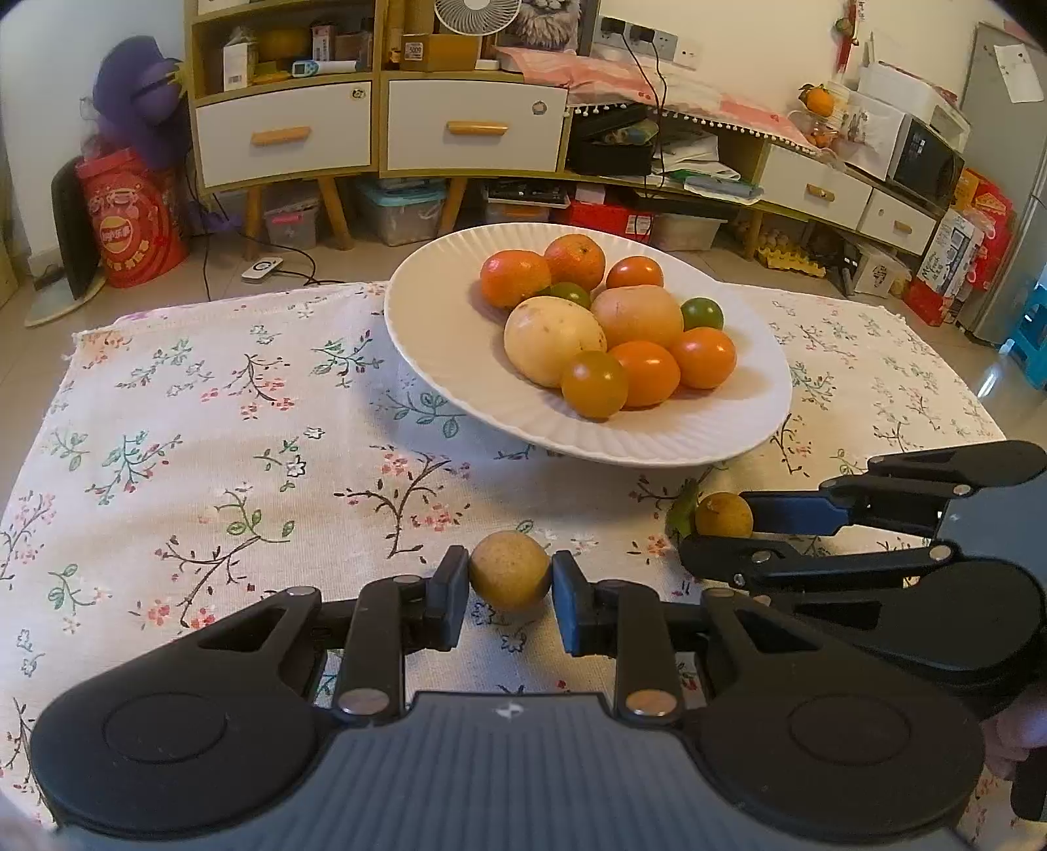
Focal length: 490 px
- How far is the white paper plate located at column 445, row 329 from where the picture was taken?
- Its depth is about 23.1 cm.
- Can the hand, opened 3.6 cm, get around the pale yellow fruit located at column 510, row 574? Return a boolean.
- True
- What's the z-distance of the pale yellow fruit located at column 510, row 574 from the camera?
- Close to 14.1 cm.
